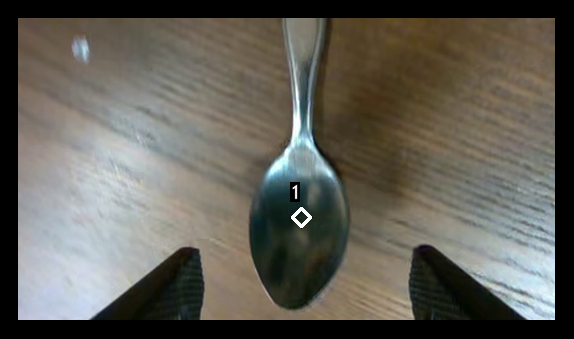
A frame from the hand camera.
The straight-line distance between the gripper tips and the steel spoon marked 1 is 1.4 cm.
